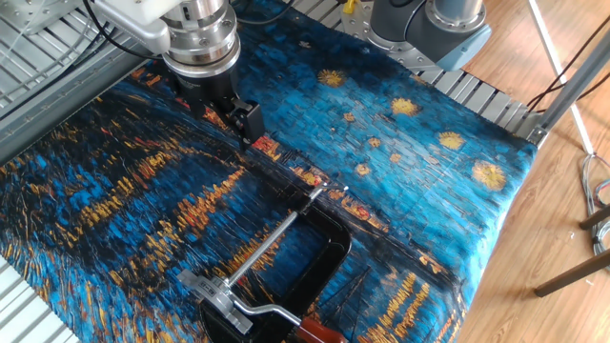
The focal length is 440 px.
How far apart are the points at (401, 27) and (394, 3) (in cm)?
5.1
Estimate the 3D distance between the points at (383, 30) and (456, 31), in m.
0.192
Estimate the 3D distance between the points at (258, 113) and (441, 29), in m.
0.465
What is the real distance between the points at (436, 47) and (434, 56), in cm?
2.5
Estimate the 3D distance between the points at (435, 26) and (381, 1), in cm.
14.7
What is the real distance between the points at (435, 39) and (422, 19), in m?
0.052
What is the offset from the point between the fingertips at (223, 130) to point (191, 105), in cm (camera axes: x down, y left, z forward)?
-3.3, 4.2, -2.1
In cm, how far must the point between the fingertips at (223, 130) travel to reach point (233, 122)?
7.6
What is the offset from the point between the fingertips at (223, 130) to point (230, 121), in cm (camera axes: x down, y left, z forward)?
-0.4, -2.3, -7.4
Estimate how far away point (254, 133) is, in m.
0.582
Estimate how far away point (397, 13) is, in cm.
91.9
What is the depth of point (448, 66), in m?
0.887
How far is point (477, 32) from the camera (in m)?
0.842
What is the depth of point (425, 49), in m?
0.908
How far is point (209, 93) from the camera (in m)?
0.525
